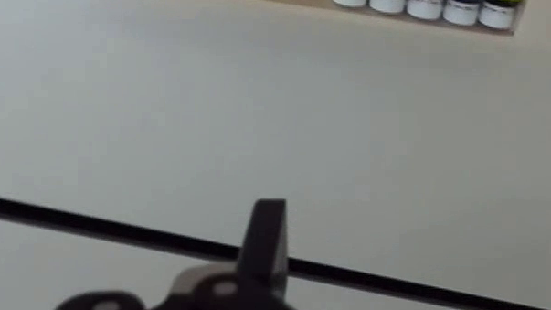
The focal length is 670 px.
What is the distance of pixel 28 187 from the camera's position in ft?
1.611

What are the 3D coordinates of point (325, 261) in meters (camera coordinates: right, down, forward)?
(0.041, 0.086, 0.540)

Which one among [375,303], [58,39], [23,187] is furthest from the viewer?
[375,303]

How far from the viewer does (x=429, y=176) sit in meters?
0.500

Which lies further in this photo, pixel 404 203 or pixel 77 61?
pixel 404 203

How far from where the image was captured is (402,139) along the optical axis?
48.2cm

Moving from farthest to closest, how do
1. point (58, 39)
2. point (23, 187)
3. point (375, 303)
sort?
point (375, 303) → point (23, 187) → point (58, 39)

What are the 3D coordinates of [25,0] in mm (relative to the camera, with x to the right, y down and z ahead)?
(-149, -93, 421)

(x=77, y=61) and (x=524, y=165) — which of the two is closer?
(x=77, y=61)

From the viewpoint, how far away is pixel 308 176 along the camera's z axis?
49.6 centimetres

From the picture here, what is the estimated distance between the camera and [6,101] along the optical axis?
1.493 feet

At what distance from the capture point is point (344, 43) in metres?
0.441

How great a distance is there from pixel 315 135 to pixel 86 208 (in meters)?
0.175

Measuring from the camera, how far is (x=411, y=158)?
0.491 m

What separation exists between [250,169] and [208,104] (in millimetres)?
60

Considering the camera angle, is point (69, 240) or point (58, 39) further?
point (69, 240)

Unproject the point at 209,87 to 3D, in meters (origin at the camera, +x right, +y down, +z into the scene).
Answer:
(-0.043, -0.045, 0.455)

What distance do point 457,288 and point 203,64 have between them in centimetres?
29.1

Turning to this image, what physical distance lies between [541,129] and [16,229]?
15.39 inches

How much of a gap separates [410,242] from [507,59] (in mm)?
168

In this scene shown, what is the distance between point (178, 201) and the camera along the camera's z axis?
1.651 ft

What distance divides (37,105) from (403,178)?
0.260 m

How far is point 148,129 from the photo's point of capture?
470mm
